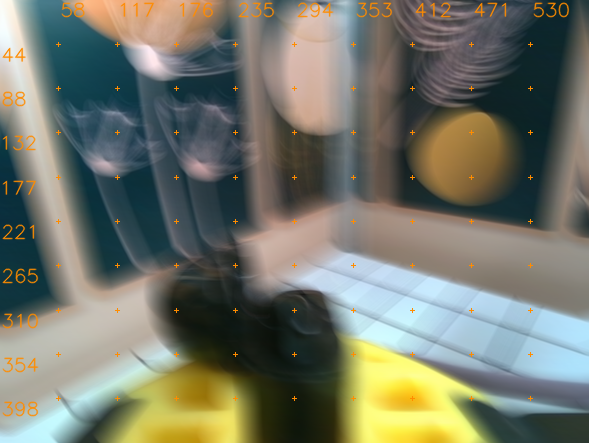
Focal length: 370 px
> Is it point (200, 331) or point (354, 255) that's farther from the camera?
Point (354, 255)
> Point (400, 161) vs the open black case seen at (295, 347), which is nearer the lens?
The open black case seen at (295, 347)
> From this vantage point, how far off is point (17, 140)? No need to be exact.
About 41 cm
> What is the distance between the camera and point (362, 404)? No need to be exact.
About 6 cm
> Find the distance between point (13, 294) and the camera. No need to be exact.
About 43 cm
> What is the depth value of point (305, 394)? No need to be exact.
About 6 cm
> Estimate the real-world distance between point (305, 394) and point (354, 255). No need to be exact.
About 79 cm
